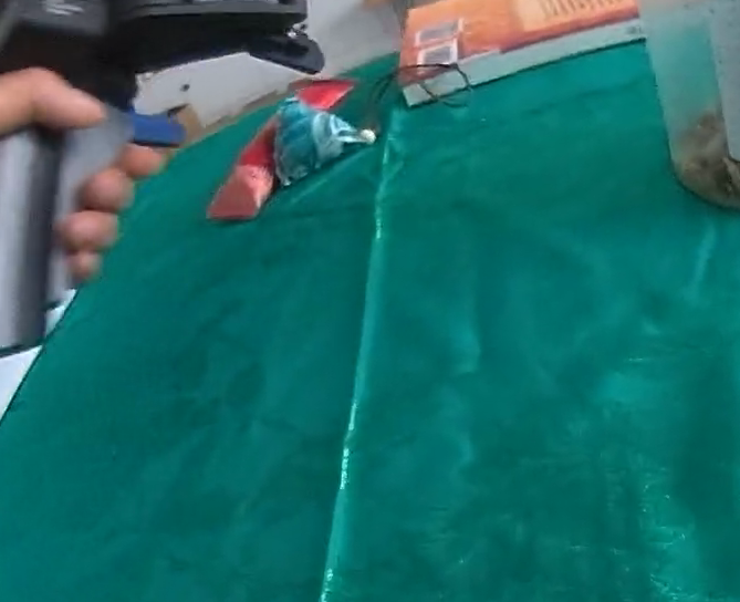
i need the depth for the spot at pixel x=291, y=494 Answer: 19.8cm.
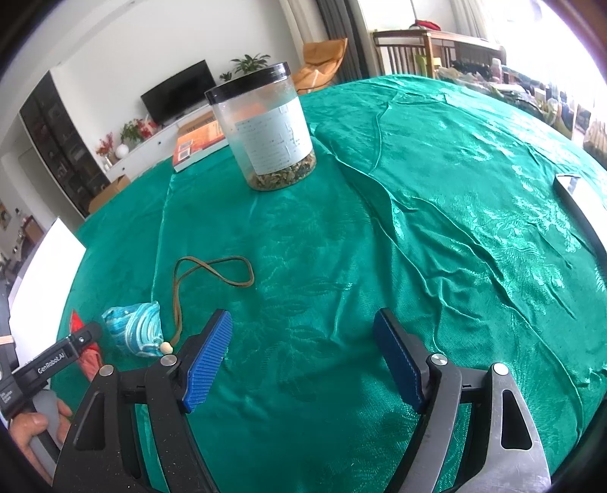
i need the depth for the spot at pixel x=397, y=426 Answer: 8.0cm.
